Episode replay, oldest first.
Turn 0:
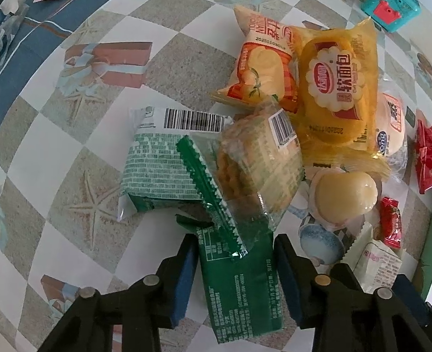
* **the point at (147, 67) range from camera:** 15.0 centimetres.
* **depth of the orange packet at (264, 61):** 11.9 centimetres.
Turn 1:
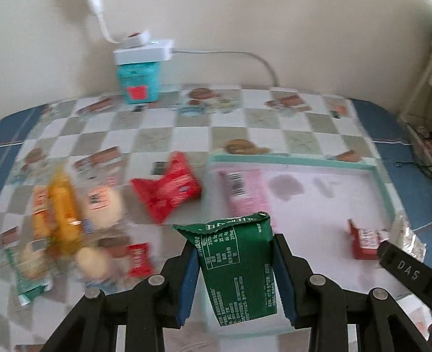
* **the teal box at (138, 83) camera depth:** 38.1 centimetres.
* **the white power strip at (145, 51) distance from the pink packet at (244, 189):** 31.1 centimetres.
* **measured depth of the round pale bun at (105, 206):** 24.5 centimetres.
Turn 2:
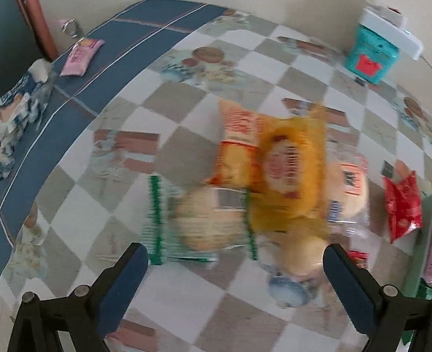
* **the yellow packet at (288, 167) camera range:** 16.1 centimetres.
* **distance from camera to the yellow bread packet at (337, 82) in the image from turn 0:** 10.3 centimetres.
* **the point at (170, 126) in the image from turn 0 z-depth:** 11.4 centimetres.
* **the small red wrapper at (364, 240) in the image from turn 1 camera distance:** 23.2 centimetres.
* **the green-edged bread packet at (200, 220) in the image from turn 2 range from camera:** 15.2 centimetres.
